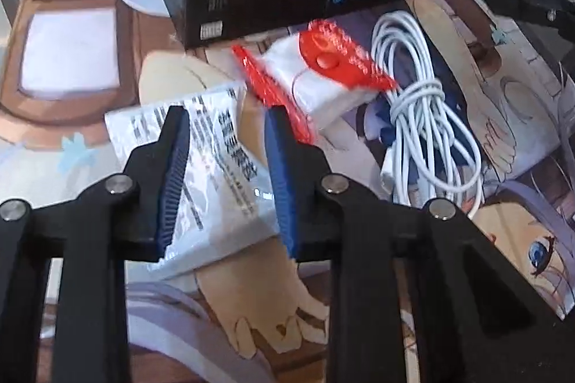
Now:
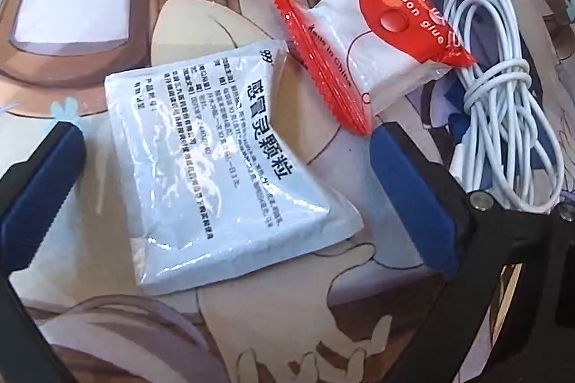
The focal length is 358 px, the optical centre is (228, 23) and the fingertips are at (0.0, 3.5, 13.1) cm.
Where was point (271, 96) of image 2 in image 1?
[236, 121]
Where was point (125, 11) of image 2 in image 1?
[114, 63]
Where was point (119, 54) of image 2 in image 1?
[113, 97]
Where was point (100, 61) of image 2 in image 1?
[98, 103]
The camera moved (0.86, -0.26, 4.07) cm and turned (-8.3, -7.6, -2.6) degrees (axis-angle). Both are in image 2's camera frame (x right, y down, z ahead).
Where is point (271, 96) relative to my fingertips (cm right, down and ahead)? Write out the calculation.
Match in image 1: (236, 121)
Lens distortion: too large to triangulate
Depth by eye: about 11.5 cm
Right of the camera = (x - centre x) * depth / focal length = (271 - 228) * 11.5 / 358 = 1.4 cm
Down from the camera = (y - centre y) * depth / focal length = (96 - 23) * 11.5 / 358 = 2.3 cm
Offset = (right, down, depth) - fingertips = (1.4, 2.3, 11.5) - (0.0, 3.5, 13.1) = (1.4, -1.2, -1.6) cm
Is that point where the fingertips would close? maybe
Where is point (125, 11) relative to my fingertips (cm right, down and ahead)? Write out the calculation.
Match in image 1: (114, 63)
Lens distortion: small
Corrected for the turn = (114, 63) rotated by (8.3, 7.6, 2.6) degrees = (164, 7)
Parallax in x = 164 - 125 = 39 px
Pixels from centre = 164 - 228 = -64 px
Depth = (focal length * move right - pixels from centre * move ahead) / parallax = (358 * 0.86 - (-64) * 4.07) / 39 = (307.88 - (-260.48)) / 39 = 568.36 / 39 = 14.6 cm
Right of the camera = (x - centre x) * depth / focal length = (125 - 228) * 14.6 / 358 = -4.2 cm
Down from the camera = (y - centre y) * depth / focal length = (11 - 23) * 14.6 / 358 = -0.5 cm
Offset = (right, down, depth) - fingertips = (-4.2, -0.5, 14.6) - (0.0, 3.5, 13.1) = (-4.2, -4.0, 1.5) cm
Is that point where the fingertips would close? no
